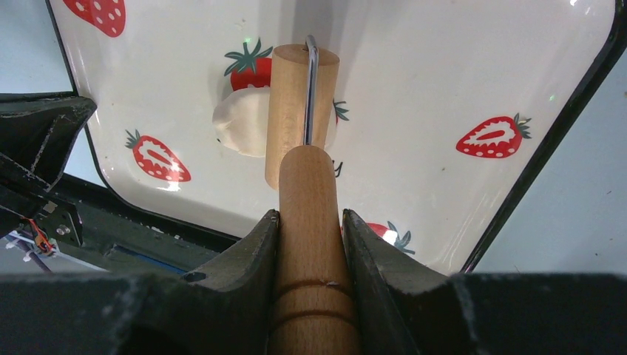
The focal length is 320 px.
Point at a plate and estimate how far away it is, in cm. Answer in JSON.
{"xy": [462, 70], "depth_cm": 19.5}
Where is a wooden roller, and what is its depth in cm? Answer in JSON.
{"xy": [290, 55], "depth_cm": 17.4}
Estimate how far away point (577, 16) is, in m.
0.165
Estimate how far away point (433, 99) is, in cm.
20.8
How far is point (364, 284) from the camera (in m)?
0.091
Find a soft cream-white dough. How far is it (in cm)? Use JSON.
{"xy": [240, 114], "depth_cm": 23.4}
